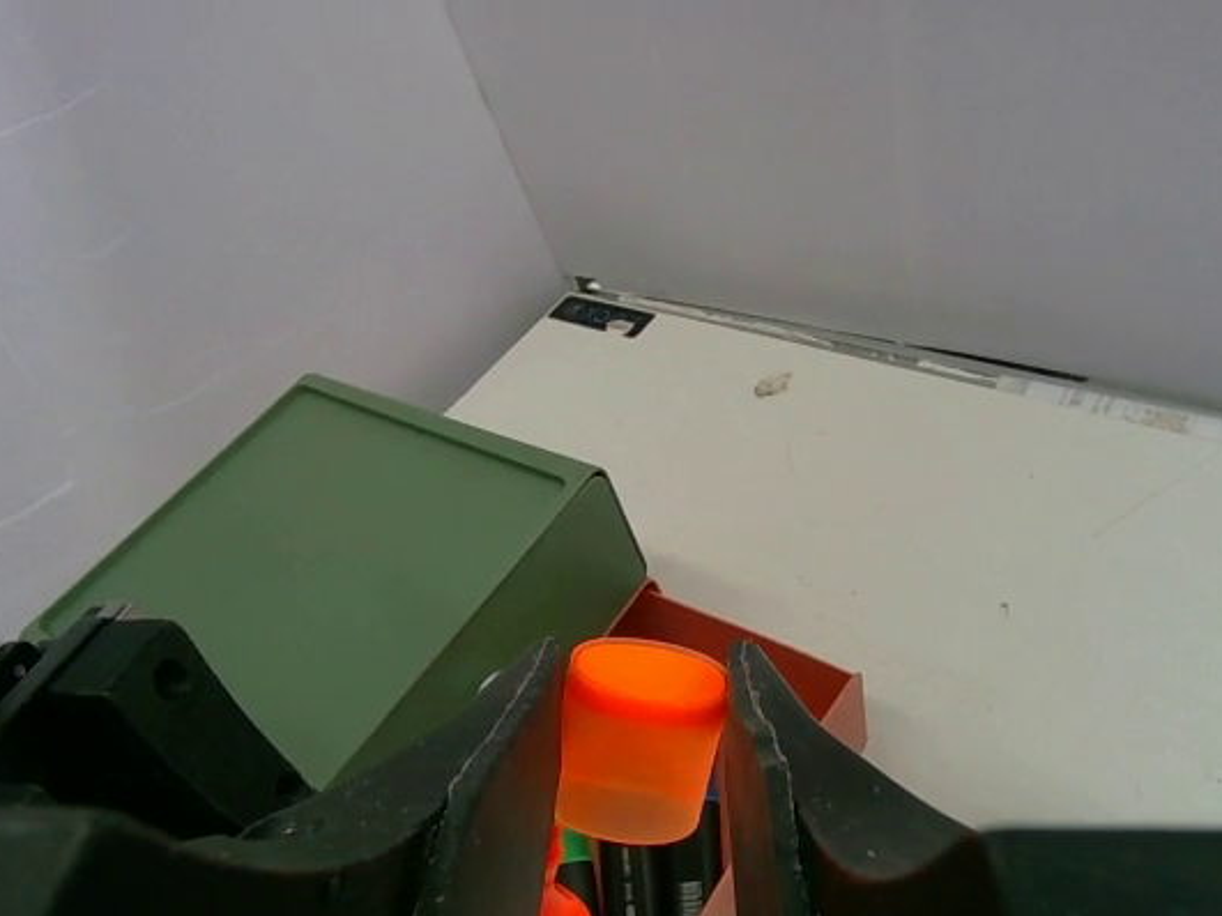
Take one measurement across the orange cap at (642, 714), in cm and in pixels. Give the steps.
True size ~ 3.3 cm
Endpoints: (621, 842), (655, 640)
Size in the image = sqrt((655 - 621)**2 + (842 - 640)**2) = 205 px
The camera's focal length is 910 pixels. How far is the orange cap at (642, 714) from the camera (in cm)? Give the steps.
Distance = focal length * true size / size in the image = 910 * 3.3 / 205 = 14.6 cm
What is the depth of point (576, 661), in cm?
13.7
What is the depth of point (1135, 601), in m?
0.504
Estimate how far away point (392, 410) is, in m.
0.419
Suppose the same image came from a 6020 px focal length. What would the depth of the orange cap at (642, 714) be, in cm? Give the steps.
Distance = focal length * true size / size in the image = 6020 * 3.3 / 205 = 96.9 cm
